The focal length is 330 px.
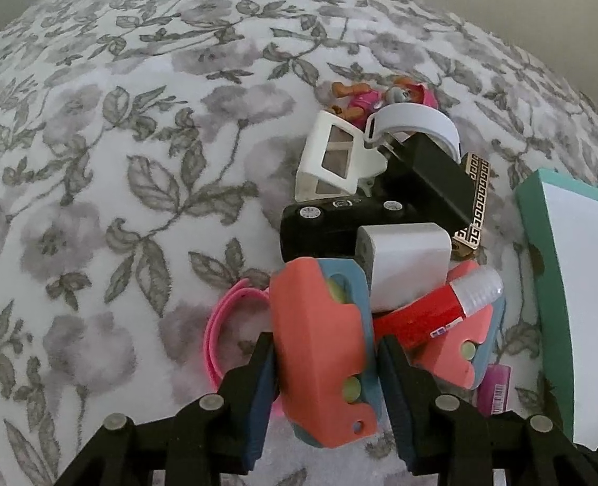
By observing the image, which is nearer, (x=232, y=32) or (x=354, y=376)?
(x=354, y=376)

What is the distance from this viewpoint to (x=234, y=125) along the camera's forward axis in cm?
21.2

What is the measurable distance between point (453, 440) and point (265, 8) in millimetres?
391

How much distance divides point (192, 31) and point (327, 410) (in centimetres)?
33.7

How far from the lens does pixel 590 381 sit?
152mm

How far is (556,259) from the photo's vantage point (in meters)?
0.16

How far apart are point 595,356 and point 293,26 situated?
0.40 meters

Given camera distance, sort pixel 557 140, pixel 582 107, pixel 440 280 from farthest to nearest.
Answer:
pixel 582 107 > pixel 557 140 > pixel 440 280

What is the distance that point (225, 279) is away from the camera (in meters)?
0.17

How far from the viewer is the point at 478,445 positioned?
5.6 centimetres

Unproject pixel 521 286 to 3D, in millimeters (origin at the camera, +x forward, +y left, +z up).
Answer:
(182, -151, -28)

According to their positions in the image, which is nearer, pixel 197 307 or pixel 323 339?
pixel 323 339

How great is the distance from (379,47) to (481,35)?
0.20 metres

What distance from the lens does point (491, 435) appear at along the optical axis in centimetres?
6.3

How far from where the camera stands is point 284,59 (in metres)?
0.25

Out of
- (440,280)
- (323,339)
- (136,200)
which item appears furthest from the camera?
(136,200)

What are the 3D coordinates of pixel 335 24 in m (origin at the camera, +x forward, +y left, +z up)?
(0.281, -0.033, 0.228)

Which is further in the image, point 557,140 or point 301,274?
point 557,140

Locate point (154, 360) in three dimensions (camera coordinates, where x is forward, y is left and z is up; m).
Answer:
(0.148, 0.076, -0.059)

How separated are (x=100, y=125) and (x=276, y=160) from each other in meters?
0.15

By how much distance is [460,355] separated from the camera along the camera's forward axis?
0.468 ft

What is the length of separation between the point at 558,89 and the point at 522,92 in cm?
11.5

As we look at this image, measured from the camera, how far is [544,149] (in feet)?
0.79
